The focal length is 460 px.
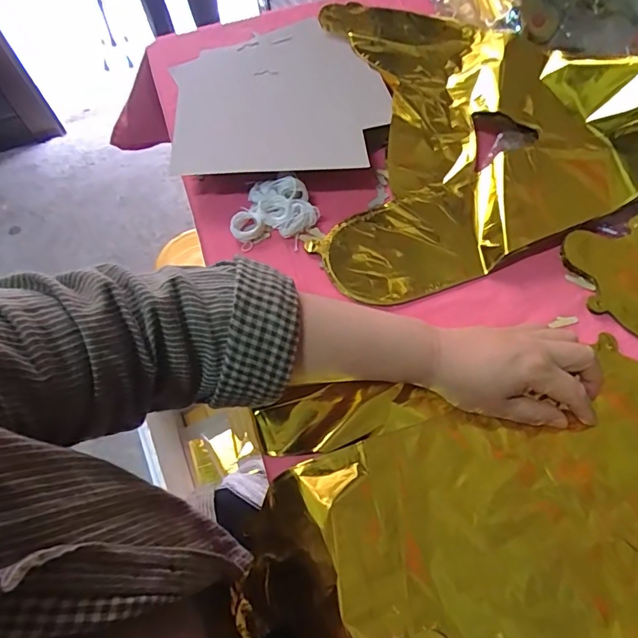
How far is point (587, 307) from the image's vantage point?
41.1 cm

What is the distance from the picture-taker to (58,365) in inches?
9.83

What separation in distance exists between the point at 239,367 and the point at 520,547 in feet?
0.75

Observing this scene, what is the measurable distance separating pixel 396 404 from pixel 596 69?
0.40 m

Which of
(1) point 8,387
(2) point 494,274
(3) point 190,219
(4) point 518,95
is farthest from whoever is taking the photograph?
(3) point 190,219

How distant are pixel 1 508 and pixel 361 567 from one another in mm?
205

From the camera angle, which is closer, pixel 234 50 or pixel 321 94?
pixel 234 50

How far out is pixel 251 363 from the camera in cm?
31.3

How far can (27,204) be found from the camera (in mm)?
1555

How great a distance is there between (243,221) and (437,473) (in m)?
0.28

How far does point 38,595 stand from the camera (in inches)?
7.66

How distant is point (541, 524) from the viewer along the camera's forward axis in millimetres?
323

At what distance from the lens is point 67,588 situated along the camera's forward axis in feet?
0.67

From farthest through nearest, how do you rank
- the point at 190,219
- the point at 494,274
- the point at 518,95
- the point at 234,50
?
the point at 190,219, the point at 234,50, the point at 518,95, the point at 494,274

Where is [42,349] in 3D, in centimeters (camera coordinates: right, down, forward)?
(-14.8, 1.6, 24.6)

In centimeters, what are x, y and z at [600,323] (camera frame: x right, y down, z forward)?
(24.6, 0.4, 40.2)

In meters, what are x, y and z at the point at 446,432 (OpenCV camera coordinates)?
(0.098, 0.088, 0.356)

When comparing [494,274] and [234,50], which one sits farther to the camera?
[234,50]

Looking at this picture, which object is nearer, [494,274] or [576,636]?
[576,636]

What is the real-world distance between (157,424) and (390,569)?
859 mm

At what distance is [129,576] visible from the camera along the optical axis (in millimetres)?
229

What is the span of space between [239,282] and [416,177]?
25.2 cm

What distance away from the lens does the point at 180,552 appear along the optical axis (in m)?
0.26
